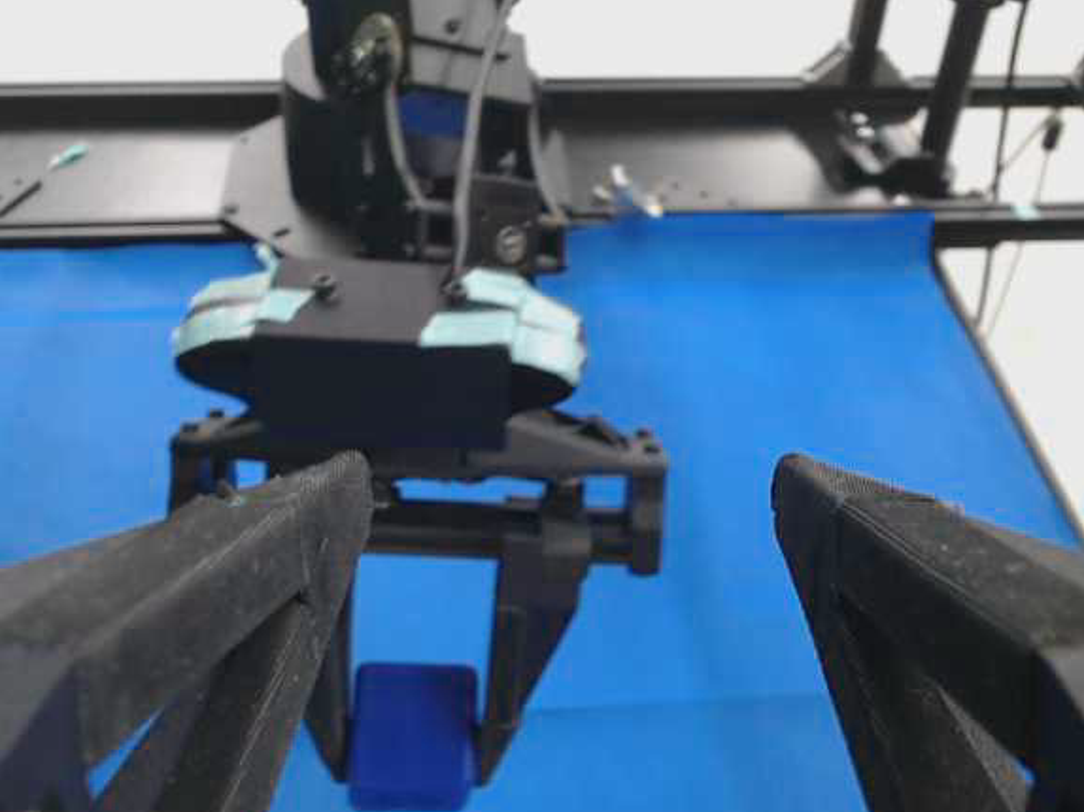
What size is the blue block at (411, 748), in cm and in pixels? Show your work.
Actual size: about 4.2 cm
Opposite edges: (410, 810), (414, 664)
Size in the image = sqrt((414 - 410)^2 + (810 - 664)^2) = 146 px
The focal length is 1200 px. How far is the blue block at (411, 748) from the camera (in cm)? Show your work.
Distance = focal length * actual size / size in the image = 1200 * 4.2 / 146 = 34.5 cm
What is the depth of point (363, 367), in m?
0.29
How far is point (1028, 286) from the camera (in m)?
0.72
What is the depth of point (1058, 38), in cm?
96.3
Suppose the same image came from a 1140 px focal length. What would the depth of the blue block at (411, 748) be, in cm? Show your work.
Distance = focal length * actual size / size in the image = 1140 * 4.2 / 146 = 32.8 cm
